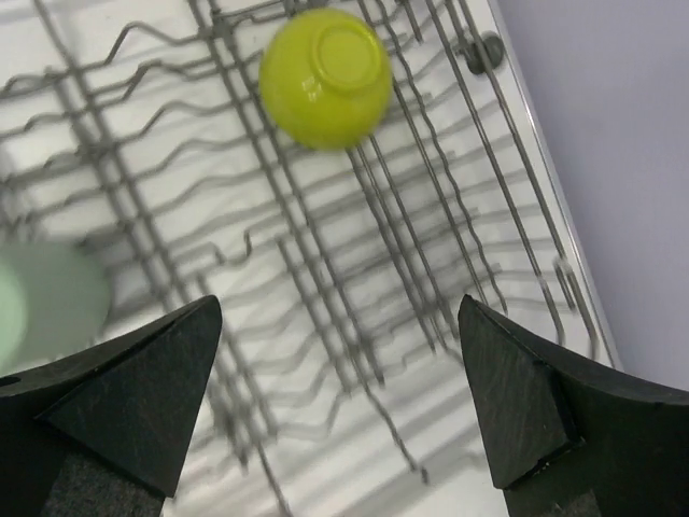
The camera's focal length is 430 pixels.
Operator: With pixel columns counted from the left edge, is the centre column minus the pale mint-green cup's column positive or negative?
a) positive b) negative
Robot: a
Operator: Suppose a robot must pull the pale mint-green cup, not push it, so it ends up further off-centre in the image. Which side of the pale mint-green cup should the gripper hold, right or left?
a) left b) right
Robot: a
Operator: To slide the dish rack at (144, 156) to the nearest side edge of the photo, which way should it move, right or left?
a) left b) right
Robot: a
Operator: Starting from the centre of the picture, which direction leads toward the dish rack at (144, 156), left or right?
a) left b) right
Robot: a
